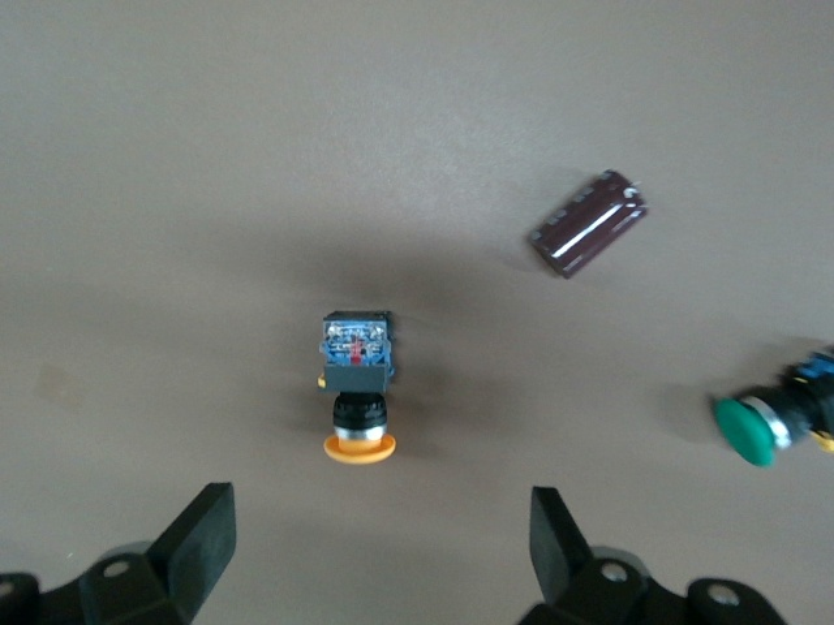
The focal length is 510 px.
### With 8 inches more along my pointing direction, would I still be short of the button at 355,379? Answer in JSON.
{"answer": false}

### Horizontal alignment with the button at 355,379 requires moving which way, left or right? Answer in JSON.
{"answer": "left"}

